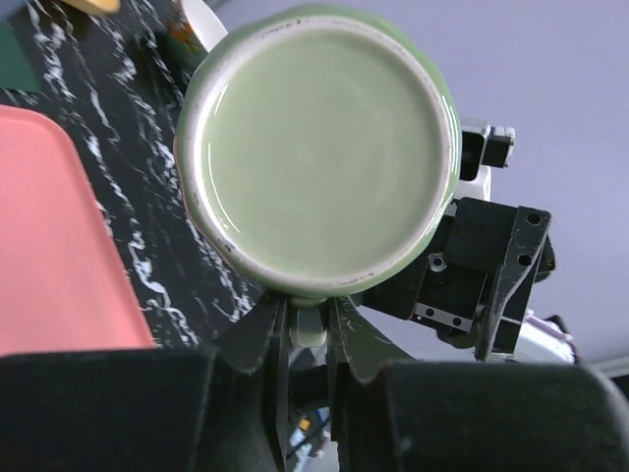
Prompt: How much distance separates the camera from the spot at pixel (x=95, y=294), in inches? A rough figure will do. Digits only.
Response: 15

Prompt: What's the distance to the spot at pixel (x=186, y=311) from the camera position, in inches? A rough figure will do. Digits only.
Response: 19

Prompt: Is it the spot at pixel (x=100, y=168) or the spot at pixel (x=483, y=49) that's farther from the camera?
Response: spot at pixel (x=483, y=49)

